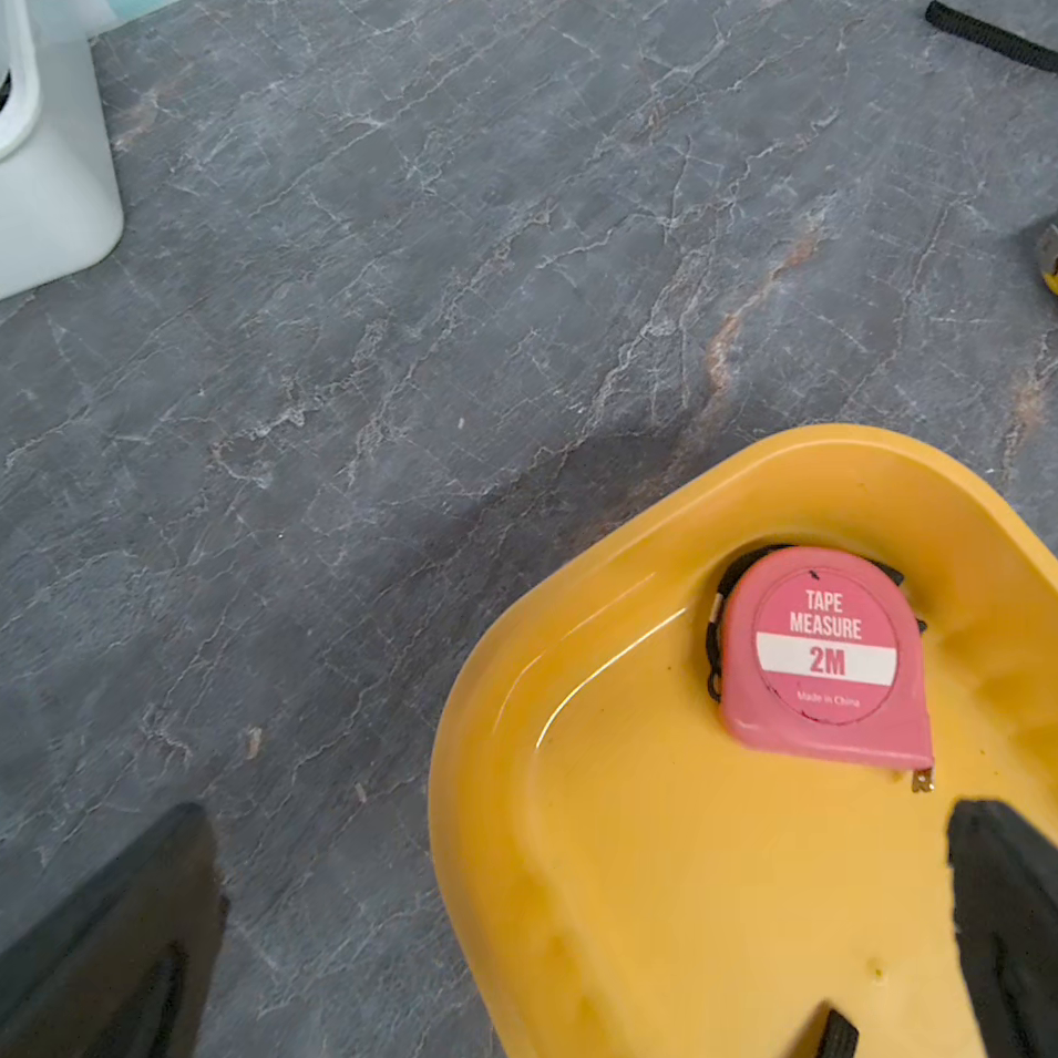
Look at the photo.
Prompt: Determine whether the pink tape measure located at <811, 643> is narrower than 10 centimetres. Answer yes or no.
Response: yes

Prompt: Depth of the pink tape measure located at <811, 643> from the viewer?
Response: about 219 millimetres

